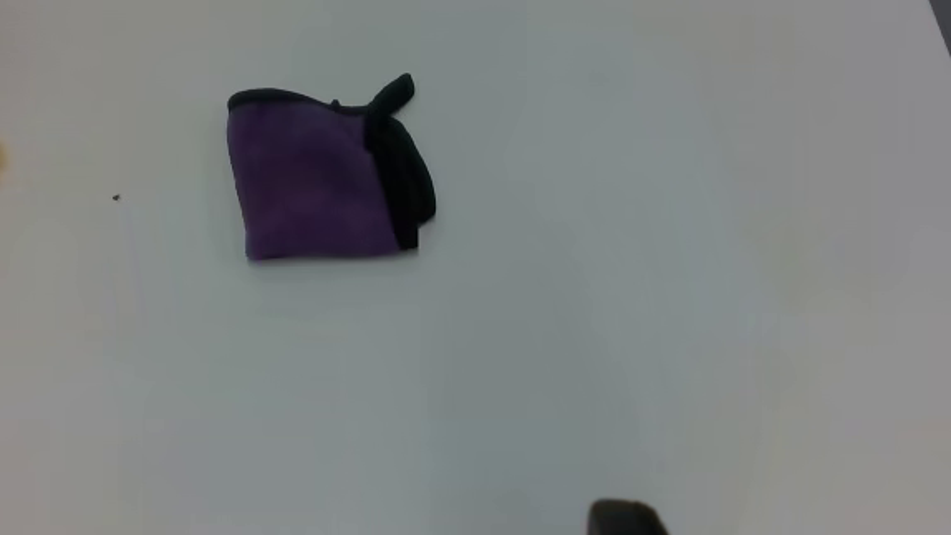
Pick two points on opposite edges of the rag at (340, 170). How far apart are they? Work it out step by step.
True size ≈ 10.8 cm
Endpoints: (234, 181), (422, 162)
Apparent size = √((422 − 234)² + (181 − 162)²) = 189 px
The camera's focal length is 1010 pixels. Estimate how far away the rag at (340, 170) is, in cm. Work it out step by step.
Distance from the camera = focal length × true size ÷ apparent size = 1010 × 10.8 ÷ 189 = 57.7 cm
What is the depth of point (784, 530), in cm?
47.8
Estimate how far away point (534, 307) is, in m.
0.54
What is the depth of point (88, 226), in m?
0.57
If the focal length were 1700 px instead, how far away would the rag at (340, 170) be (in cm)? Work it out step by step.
Distance from the camera = focal length × true size ÷ apparent size = 1700 × 10.8 ÷ 189 = 97.1 cm
